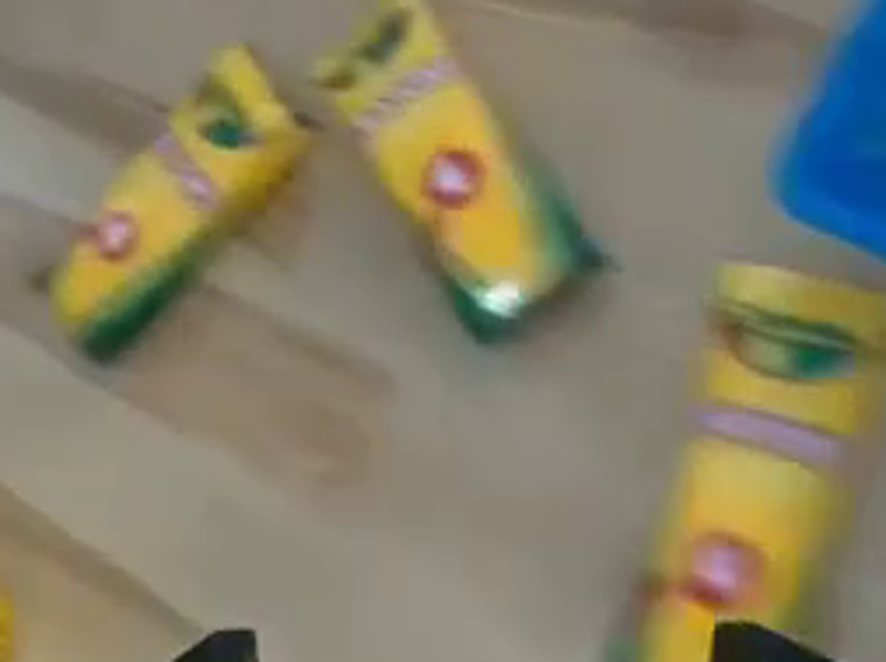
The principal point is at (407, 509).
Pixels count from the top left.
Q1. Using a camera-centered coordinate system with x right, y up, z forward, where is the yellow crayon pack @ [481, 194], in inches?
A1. (0.7, 2.8, 10.4)

